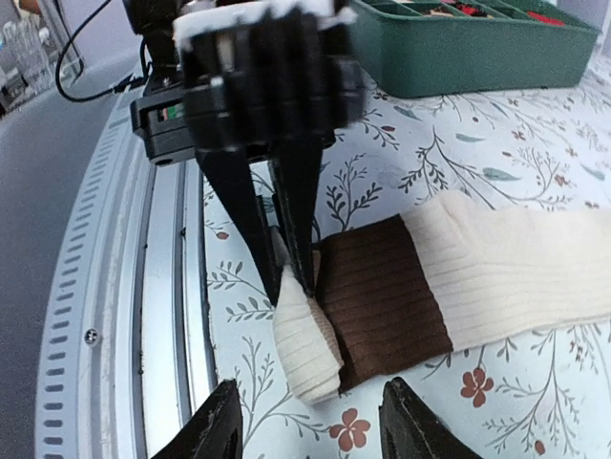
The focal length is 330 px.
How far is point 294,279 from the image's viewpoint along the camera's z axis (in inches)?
5.81

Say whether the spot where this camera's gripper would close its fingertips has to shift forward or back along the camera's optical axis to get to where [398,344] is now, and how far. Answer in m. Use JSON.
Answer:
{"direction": "forward", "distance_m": 0.046}

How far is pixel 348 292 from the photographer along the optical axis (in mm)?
160

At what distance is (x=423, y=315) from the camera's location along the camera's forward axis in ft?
0.478

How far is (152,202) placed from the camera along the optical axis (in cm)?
23.3

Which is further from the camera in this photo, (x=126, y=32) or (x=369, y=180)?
(x=126, y=32)

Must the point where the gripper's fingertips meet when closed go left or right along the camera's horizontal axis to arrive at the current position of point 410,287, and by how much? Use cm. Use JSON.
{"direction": "right", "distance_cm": 5.1}

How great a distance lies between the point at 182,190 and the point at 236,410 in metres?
0.186

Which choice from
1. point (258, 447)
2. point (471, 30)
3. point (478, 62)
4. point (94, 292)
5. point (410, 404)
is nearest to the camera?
point (410, 404)

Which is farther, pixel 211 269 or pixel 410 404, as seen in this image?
pixel 211 269

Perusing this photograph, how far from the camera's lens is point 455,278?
163 mm

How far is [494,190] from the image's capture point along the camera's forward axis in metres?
0.199

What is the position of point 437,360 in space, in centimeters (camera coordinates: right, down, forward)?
(6.3, 6.4, 13.9)

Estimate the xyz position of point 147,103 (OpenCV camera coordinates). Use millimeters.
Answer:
(-64, -49, 113)

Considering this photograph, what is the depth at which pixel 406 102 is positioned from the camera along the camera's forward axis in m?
0.275

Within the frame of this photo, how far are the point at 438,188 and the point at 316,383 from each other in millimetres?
150

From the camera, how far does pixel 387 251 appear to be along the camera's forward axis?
0.172 metres

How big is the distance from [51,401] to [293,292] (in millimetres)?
168

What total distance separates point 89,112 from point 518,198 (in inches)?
19.92

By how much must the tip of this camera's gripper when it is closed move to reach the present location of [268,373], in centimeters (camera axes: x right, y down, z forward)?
(-2.0, 1.8, 5.2)

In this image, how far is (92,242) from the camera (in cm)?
21.1

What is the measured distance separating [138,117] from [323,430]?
154mm

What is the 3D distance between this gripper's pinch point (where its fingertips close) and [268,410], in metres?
0.056

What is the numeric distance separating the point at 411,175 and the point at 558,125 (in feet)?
0.605

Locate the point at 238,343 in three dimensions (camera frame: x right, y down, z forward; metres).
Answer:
(-0.035, 0.060, 0.157)

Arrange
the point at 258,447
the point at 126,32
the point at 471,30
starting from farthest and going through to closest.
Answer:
1. the point at 126,32
2. the point at 471,30
3. the point at 258,447

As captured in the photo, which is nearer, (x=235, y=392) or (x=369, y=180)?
(x=235, y=392)
